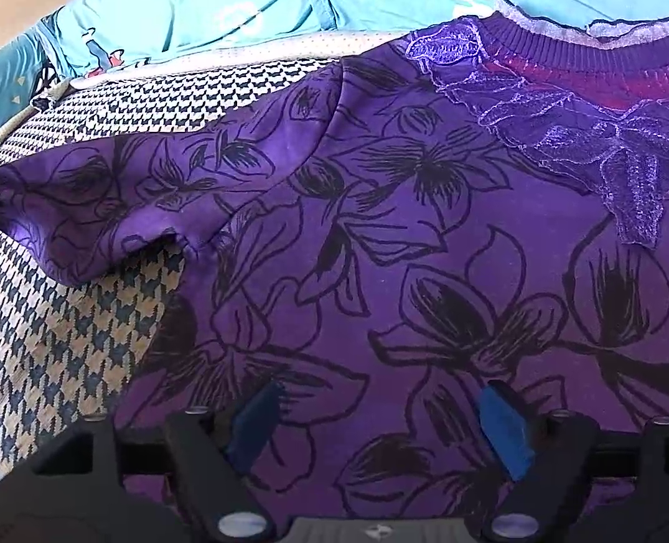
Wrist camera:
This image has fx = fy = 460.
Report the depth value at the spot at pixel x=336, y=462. 149 mm
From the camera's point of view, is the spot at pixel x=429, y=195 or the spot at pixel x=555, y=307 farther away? The spot at pixel x=429, y=195
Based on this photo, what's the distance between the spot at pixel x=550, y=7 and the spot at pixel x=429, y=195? 230 mm
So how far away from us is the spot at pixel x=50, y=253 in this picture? 266 mm
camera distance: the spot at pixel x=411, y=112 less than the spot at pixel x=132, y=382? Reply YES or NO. NO
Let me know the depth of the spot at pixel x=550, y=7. 300 mm
